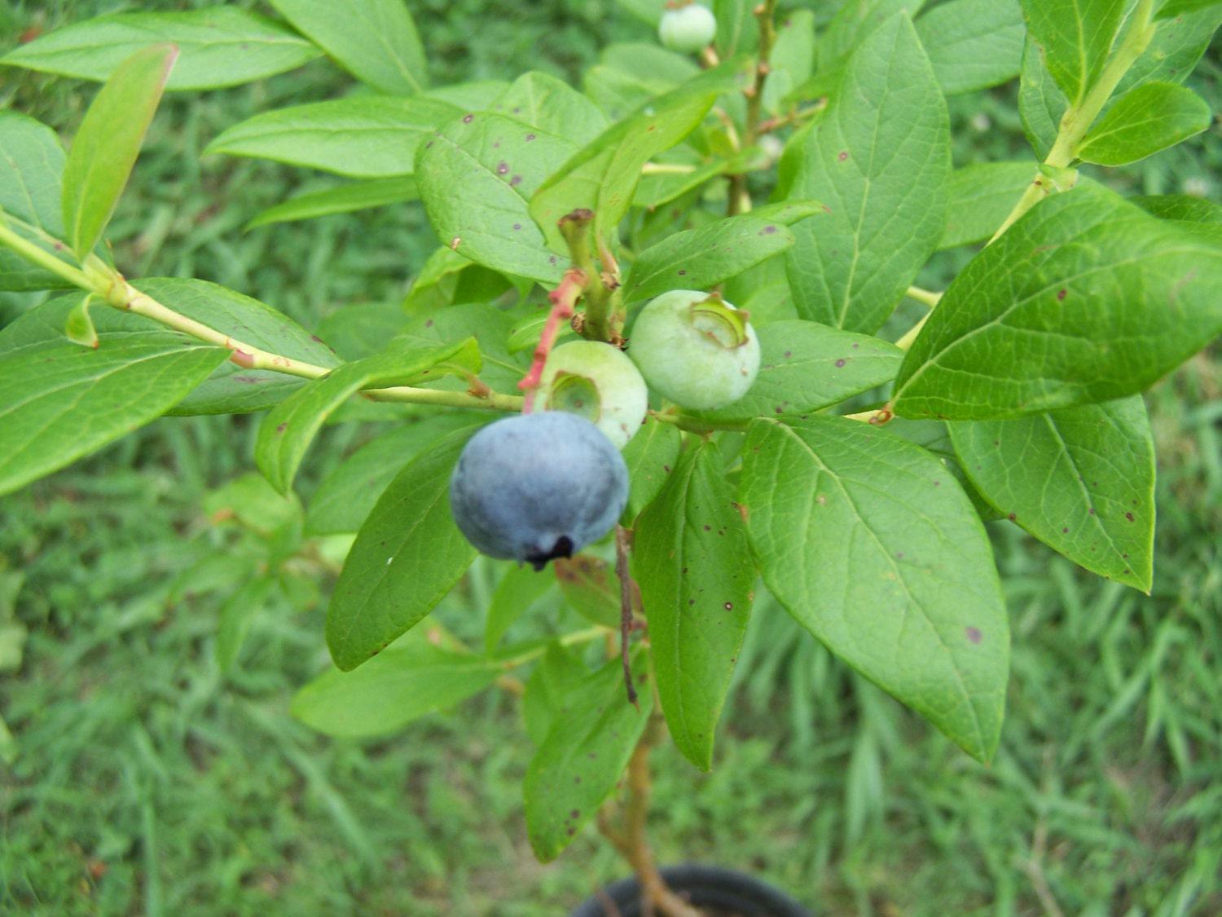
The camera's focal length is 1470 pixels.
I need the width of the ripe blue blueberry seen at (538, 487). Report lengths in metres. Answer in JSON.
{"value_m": 0.015}
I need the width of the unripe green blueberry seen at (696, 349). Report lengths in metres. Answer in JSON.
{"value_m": 0.010}
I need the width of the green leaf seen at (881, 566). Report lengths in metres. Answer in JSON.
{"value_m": 0.018}
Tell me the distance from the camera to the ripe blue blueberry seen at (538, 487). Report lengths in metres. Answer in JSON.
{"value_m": 0.117}
